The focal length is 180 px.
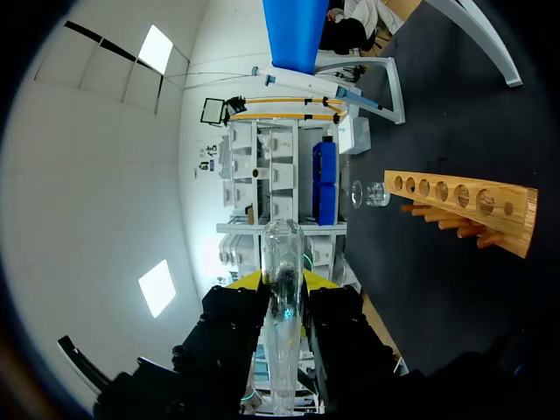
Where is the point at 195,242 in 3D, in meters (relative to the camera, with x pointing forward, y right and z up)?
(2.609, -1.375, -0.601)

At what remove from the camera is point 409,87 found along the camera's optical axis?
246 mm

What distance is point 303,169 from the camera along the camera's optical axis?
7.691 feet

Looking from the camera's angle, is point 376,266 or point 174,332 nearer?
point 376,266

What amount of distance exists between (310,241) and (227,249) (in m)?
0.93

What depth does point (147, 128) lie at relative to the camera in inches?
63.72

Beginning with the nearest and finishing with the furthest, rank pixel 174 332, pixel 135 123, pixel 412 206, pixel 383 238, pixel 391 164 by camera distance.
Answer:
pixel 412 206, pixel 391 164, pixel 383 238, pixel 135 123, pixel 174 332

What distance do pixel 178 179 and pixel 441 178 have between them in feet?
9.50

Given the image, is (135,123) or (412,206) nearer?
(412,206)

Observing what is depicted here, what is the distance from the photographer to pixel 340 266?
2.12 m

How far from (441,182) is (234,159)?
1.91m

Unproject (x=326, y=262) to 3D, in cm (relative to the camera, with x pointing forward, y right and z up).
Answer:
(189.1, 46.5, -62.4)

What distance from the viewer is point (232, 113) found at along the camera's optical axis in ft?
6.04

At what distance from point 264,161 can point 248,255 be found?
1.06 m

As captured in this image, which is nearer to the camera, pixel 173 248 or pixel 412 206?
pixel 412 206

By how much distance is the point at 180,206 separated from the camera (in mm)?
2509

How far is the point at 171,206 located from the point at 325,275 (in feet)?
7.36

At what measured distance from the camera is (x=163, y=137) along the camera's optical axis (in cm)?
196.3

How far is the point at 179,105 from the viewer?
86.04 inches

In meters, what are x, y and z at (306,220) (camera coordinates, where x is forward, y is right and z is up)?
(2.200, 0.275, -0.199)

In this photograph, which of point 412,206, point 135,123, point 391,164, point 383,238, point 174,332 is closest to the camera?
point 412,206

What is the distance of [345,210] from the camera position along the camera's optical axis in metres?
2.11

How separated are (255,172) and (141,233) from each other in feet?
4.97
